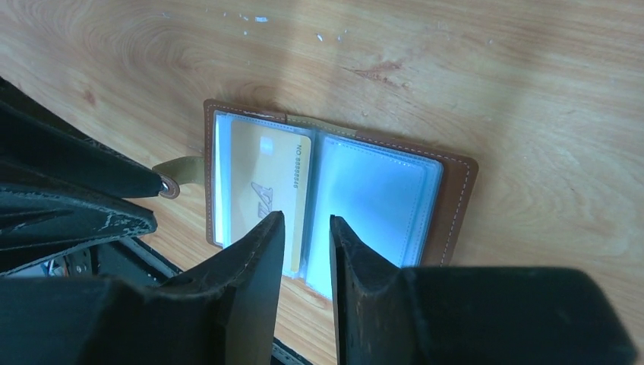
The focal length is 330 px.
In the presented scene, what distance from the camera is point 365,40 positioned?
0.152 metres

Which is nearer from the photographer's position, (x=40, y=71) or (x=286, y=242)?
(x=286, y=242)

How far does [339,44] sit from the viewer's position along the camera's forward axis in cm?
15.9

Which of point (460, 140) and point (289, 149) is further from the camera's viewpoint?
point (289, 149)

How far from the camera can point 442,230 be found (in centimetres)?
15.5

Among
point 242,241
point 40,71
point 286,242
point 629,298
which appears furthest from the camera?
point 40,71

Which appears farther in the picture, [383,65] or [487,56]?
[383,65]

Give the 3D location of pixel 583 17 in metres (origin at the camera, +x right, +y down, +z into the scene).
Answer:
(0.093, -0.057, 0.113)

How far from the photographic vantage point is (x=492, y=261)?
151 millimetres

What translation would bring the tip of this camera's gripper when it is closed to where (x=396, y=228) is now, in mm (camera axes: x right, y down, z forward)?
(45, 6, 13)

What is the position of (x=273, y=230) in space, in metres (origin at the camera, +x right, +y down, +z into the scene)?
(-0.017, 0.019, 0.122)

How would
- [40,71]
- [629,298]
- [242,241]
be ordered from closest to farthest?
1. [242,241]
2. [629,298]
3. [40,71]

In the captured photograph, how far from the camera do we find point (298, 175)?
17.9cm

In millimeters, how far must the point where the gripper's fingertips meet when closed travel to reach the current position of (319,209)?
35

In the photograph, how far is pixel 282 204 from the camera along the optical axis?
18.9 centimetres

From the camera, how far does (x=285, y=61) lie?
17.6 cm

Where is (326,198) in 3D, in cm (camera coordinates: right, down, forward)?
(0.4, 1.0, 17.9)

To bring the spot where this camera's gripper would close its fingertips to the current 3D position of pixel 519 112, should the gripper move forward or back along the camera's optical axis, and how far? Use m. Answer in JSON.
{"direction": "back", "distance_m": 0.019}

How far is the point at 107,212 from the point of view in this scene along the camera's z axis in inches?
5.82

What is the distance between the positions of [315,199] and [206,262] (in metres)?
0.099

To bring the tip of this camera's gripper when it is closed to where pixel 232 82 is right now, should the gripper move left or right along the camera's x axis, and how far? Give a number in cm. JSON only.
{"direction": "left", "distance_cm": 4.7}

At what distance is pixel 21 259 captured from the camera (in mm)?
146

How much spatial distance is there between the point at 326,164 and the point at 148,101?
0.158 m

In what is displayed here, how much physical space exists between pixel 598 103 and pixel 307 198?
0.431 feet

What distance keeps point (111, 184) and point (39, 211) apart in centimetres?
2.9

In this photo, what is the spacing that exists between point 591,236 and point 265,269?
129 mm

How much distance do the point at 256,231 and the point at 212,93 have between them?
0.414 feet
